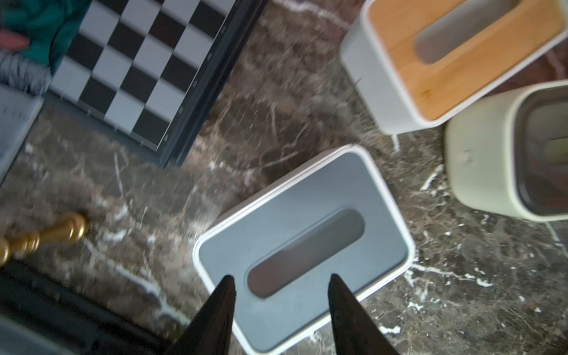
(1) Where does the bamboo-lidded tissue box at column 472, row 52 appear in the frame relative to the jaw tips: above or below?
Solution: Above.
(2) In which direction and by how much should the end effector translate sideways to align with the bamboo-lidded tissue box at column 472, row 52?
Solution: Right 175 mm.
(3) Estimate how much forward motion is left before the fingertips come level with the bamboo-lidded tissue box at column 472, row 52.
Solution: Approximately 144 mm.
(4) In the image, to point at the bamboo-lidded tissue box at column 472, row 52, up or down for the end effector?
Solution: Up.
